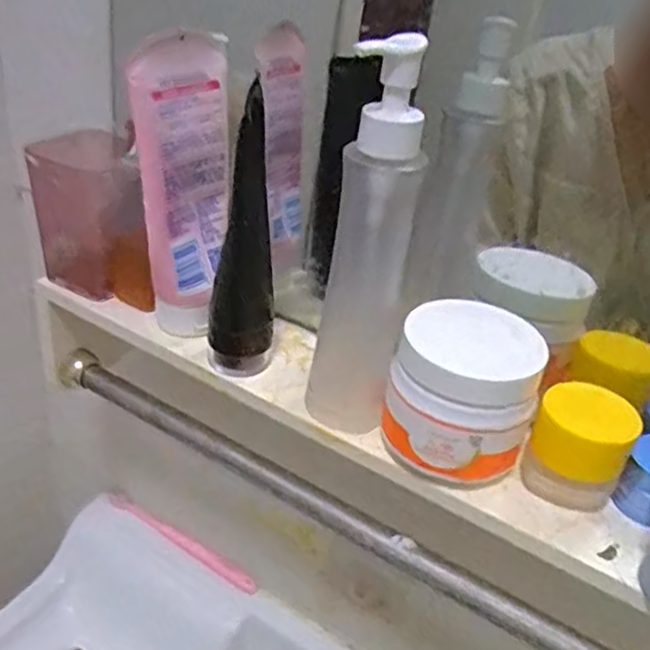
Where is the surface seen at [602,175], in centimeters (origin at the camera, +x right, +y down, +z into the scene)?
(31.5, -17.0, 82.1)

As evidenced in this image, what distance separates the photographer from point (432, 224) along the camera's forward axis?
0.876m

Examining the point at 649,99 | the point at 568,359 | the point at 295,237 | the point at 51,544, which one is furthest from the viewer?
the point at 649,99

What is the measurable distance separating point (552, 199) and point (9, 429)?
0.648m

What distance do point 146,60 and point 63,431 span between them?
18.38 inches

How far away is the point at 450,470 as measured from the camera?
34.7 centimetres

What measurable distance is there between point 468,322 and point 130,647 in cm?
47.7

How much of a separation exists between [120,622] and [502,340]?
487 millimetres

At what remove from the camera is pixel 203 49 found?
38.5cm

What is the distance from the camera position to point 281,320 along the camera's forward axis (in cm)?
45.8

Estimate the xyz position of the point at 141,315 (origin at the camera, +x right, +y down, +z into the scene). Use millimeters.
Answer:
(-122, -6, 463)

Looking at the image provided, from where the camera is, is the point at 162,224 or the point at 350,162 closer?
the point at 350,162

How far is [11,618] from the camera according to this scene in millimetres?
633

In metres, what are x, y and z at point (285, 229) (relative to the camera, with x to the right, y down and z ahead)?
(-0.028, -0.067, 0.499)

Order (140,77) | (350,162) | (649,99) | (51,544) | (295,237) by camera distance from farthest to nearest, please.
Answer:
(649,99)
(51,544)
(295,237)
(140,77)
(350,162)

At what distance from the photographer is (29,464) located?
27.31 inches

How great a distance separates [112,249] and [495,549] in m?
0.328

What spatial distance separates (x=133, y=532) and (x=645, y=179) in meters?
0.667

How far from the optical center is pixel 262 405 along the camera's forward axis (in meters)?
0.399

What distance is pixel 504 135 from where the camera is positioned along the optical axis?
828mm

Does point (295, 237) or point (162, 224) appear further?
point (295, 237)

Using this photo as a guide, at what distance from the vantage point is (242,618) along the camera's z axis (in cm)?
64.8

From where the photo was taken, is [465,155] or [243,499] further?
[243,499]
